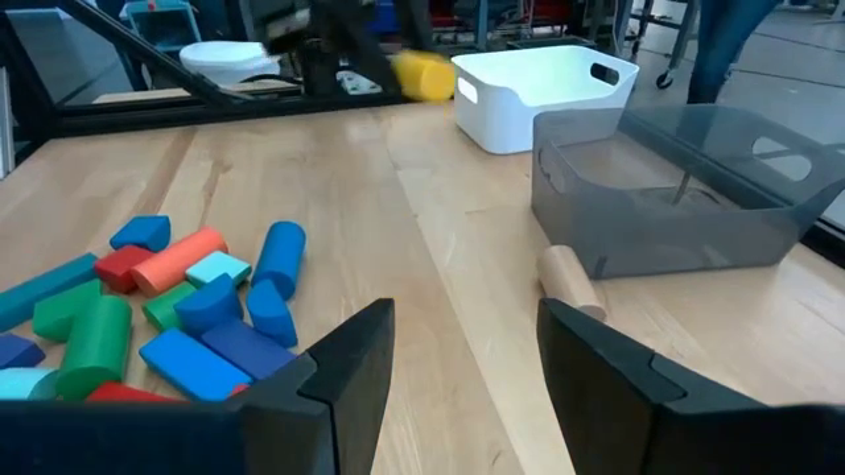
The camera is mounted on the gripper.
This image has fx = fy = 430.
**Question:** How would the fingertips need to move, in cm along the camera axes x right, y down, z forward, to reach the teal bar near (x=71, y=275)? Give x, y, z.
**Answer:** (-27.0, 0.8, 20.3)

